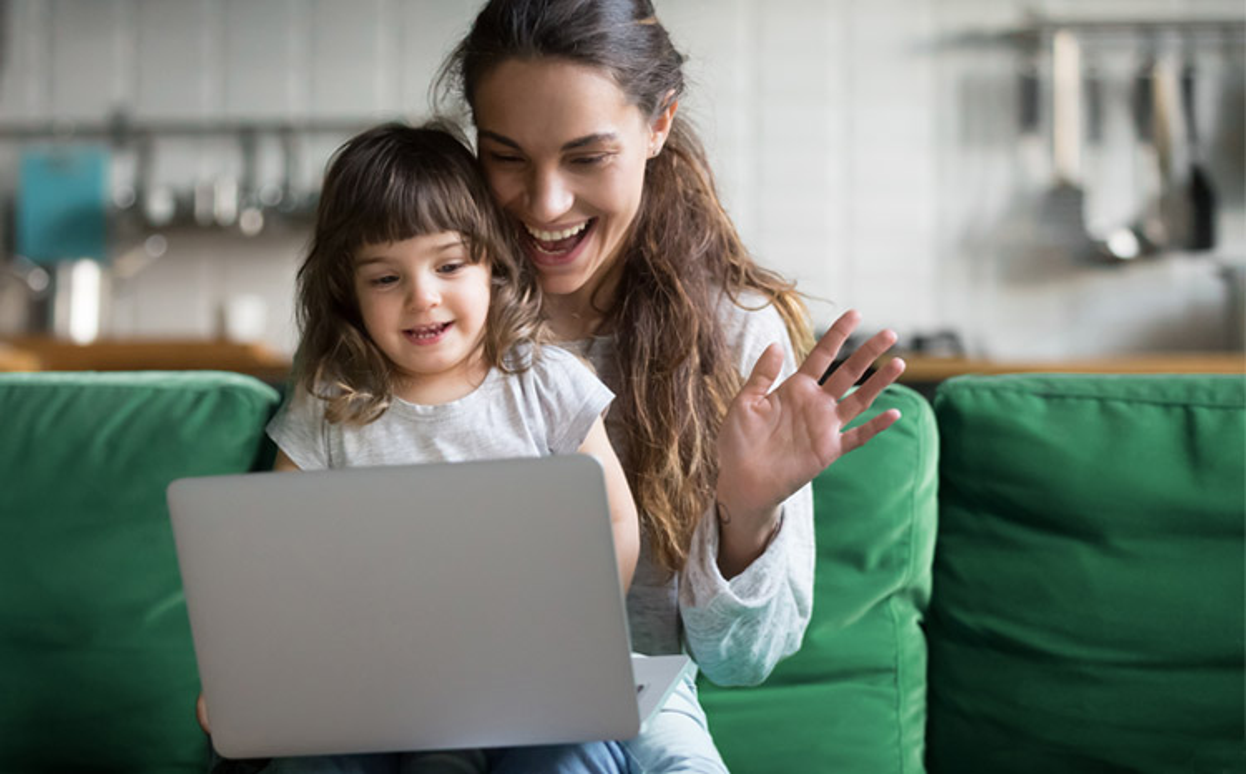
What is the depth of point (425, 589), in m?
0.986
